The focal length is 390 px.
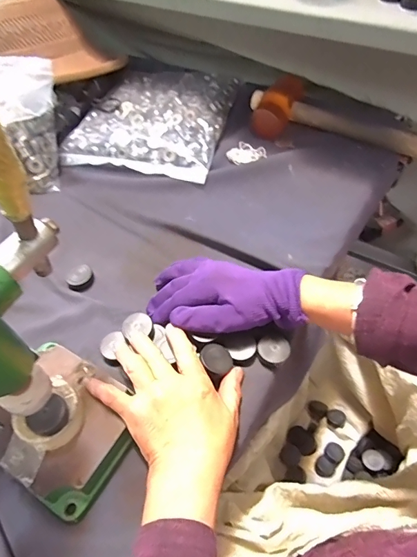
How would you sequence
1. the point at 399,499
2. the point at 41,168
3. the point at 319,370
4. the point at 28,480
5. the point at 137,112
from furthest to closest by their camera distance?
the point at 319,370, the point at 137,112, the point at 41,168, the point at 399,499, the point at 28,480

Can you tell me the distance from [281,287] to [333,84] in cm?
45.2

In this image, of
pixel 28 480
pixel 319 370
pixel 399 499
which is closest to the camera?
pixel 28 480

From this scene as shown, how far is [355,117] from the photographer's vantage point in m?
0.69

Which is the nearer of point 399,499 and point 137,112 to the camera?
point 399,499

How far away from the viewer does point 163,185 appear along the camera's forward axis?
0.57m

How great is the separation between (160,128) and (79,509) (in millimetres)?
514

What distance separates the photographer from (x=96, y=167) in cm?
60.7

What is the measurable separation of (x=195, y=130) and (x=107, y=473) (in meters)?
0.48

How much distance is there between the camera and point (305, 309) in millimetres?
381

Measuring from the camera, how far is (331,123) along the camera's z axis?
61.1 cm

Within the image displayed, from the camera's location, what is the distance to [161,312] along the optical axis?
16.62 inches

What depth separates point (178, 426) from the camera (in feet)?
1.07

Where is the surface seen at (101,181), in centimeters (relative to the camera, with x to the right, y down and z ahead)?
(-16.0, -14.5, 58.9)

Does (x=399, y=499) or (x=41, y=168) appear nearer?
(x=399, y=499)

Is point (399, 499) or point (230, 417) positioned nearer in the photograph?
point (230, 417)

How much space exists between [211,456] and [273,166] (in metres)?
0.42

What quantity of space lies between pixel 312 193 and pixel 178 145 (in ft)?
0.70

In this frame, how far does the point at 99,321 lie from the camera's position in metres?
0.45

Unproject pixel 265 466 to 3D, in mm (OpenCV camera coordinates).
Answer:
(80, 265, 556)

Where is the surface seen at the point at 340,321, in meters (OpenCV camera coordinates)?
(0.123, 0.040, 0.371)

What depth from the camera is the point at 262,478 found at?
1.763 ft

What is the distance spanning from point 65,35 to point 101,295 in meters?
0.50
